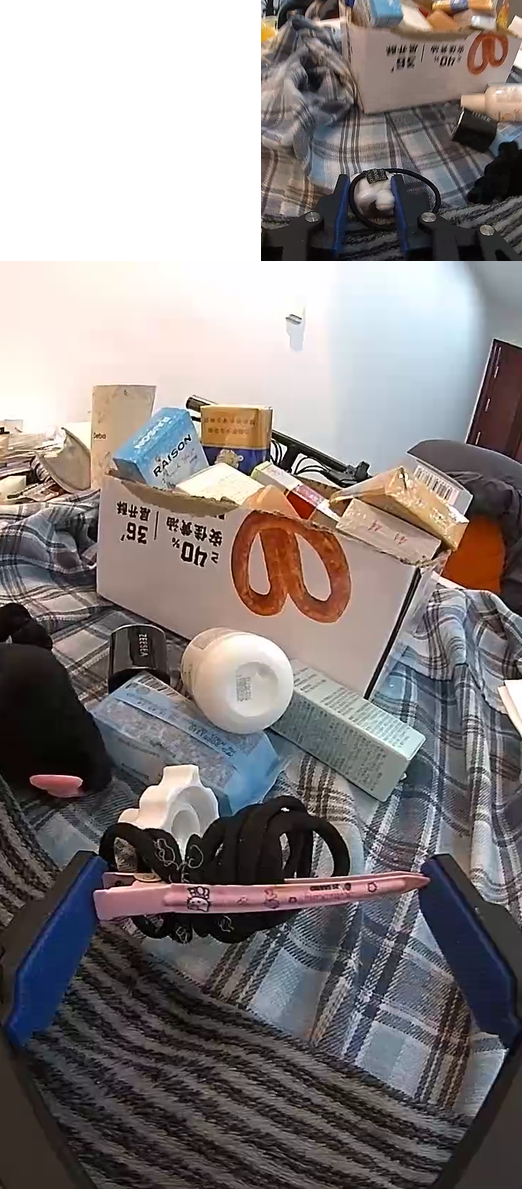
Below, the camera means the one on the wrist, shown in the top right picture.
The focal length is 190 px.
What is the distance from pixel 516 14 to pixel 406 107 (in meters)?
1.829

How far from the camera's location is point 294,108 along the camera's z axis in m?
0.128

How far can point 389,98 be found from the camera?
198 millimetres

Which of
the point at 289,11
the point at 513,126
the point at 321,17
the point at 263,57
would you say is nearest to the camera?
the point at 513,126

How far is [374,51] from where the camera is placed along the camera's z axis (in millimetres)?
153

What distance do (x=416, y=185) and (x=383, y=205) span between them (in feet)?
0.173

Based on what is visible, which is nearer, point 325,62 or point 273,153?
point 273,153

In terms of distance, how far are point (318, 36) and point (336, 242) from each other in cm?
29.6

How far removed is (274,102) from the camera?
163 millimetres

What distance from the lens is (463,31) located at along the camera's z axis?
6.51 inches

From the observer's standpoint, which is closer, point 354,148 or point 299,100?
point 299,100

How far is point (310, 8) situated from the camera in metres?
0.643

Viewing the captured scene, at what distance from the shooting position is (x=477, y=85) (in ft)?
0.750

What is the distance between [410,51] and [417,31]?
0.020 m

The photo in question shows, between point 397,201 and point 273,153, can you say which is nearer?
point 397,201

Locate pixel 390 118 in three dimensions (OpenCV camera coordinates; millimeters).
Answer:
(-1, -13, 208)

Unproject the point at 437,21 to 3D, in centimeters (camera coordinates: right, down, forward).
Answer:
(5.5, -12.3, 19.2)

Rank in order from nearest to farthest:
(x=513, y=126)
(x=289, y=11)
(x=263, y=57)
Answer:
1. (x=513, y=126)
2. (x=263, y=57)
3. (x=289, y=11)

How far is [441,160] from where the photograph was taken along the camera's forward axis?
0.588 ft

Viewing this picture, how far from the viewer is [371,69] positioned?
16.6 cm

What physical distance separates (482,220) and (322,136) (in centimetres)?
13.6

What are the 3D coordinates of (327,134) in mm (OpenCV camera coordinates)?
(-56, 4, 163)

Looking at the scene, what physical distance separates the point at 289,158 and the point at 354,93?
3.69 inches
